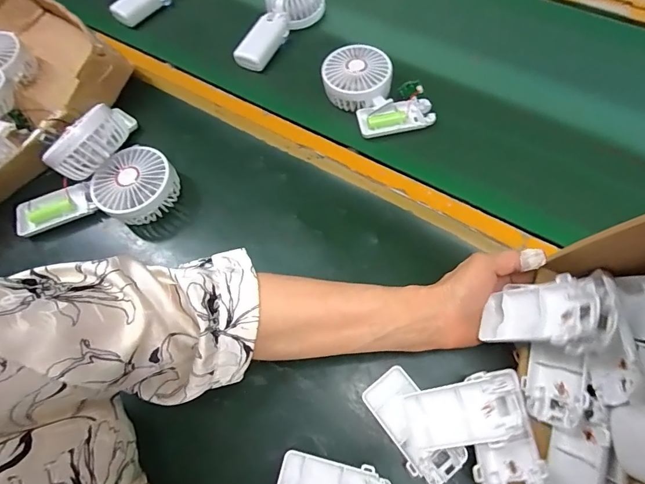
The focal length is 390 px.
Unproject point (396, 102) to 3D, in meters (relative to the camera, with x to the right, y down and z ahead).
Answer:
(0.098, -0.182, 0.500)

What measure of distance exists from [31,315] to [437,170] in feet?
1.410

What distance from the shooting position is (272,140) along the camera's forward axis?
0.504 metres

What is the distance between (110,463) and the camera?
27.0 centimetres

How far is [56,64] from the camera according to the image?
62.5 cm

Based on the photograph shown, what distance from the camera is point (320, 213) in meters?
0.442

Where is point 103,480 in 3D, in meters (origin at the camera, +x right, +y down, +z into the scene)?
(-0.135, 0.149, 0.255)

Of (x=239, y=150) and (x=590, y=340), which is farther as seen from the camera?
(x=239, y=150)

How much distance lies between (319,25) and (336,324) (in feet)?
1.641

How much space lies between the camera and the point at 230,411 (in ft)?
1.236

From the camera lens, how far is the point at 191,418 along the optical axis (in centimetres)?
38.0

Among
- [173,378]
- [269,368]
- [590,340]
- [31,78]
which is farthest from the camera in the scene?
[31,78]

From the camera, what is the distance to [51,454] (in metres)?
0.230

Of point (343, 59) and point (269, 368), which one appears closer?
point (269, 368)

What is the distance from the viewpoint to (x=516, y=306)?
308mm

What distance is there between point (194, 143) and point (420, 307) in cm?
36.8

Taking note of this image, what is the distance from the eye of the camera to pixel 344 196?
0.447 meters

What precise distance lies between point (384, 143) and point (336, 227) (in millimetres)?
146

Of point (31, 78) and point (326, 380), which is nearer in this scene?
point (326, 380)

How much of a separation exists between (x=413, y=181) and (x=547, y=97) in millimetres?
291

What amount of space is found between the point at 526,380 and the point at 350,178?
27.7 cm

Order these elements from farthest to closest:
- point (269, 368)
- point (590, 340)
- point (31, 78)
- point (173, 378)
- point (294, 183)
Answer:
point (31, 78)
point (294, 183)
point (269, 368)
point (173, 378)
point (590, 340)

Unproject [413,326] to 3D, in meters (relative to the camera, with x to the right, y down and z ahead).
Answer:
(0.075, 0.069, 0.311)
